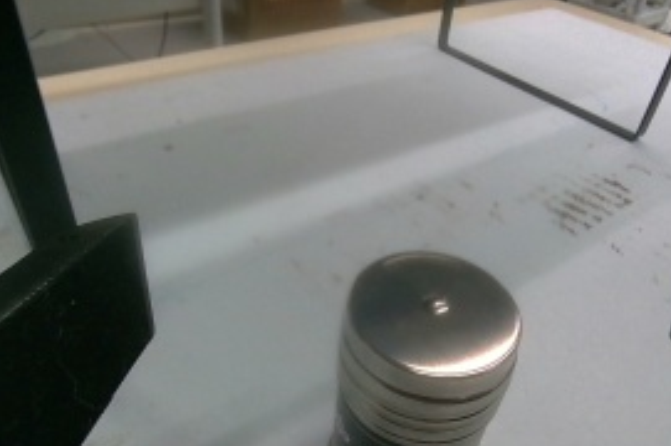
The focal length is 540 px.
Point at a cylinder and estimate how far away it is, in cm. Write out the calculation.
Pixel: (432, 328)
Edge pixels: (337, 373), (499, 399)
Size in the image = √((499 − 337)² + (399 − 373)²) = 164 px
Actual size ≈ 3.7 cm
Distance = focal length × actual size / size in the image = 540 × 3.7 / 164 = 12.2 cm
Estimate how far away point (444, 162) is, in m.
0.331
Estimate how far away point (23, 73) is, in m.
0.122
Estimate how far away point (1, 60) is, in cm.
11.8
